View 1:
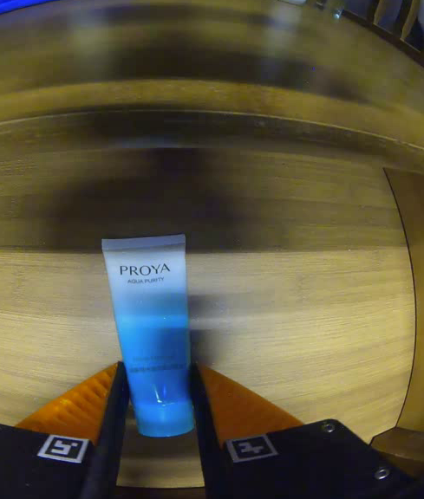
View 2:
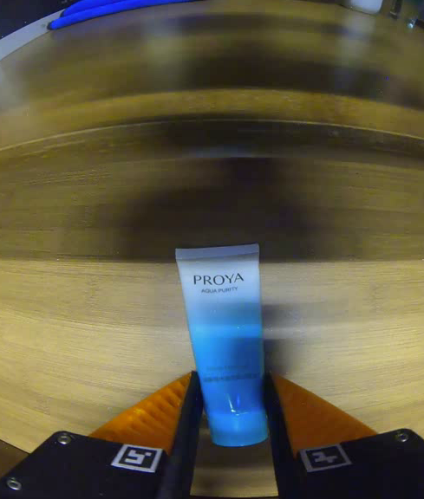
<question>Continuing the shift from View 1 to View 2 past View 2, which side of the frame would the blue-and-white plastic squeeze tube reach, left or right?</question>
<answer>Right.</answer>
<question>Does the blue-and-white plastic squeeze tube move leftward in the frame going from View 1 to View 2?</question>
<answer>No.</answer>
